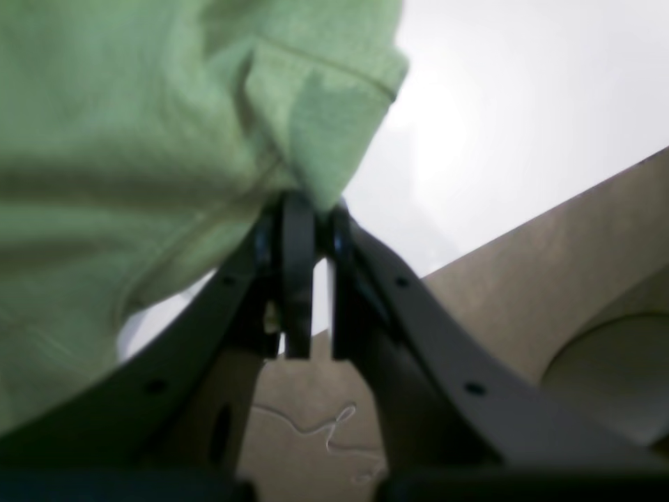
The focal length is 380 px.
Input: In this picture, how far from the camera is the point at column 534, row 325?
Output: approximately 1.151 m
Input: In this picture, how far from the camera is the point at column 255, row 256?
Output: approximately 0.090 m
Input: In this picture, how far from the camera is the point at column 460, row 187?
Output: approximately 0.195 m
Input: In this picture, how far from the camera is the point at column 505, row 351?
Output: approximately 1.166 m
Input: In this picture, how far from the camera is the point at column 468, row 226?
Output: approximately 0.205 m
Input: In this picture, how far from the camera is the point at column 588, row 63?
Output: approximately 0.179 m
